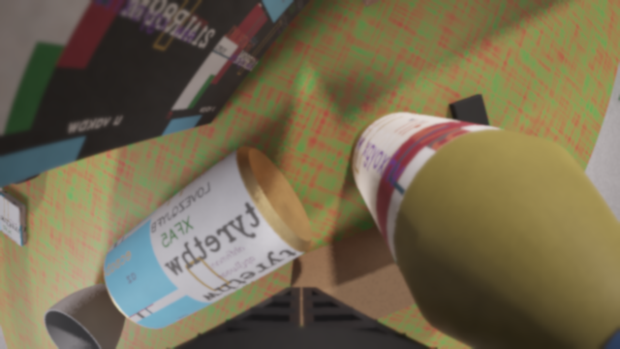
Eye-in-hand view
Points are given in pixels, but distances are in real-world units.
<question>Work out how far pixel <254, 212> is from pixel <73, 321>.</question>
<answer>0.227 meters</answer>
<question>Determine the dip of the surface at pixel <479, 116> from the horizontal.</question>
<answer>0 degrees</answer>
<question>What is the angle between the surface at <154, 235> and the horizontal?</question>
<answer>45 degrees</answer>
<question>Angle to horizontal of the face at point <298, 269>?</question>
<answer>90 degrees</answer>
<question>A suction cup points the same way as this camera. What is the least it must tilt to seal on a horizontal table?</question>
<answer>13 degrees</answer>
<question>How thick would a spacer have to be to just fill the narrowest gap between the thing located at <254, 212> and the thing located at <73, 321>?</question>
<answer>0.051 meters</answer>
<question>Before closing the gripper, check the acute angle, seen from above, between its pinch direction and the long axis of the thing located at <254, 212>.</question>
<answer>34 degrees</answer>
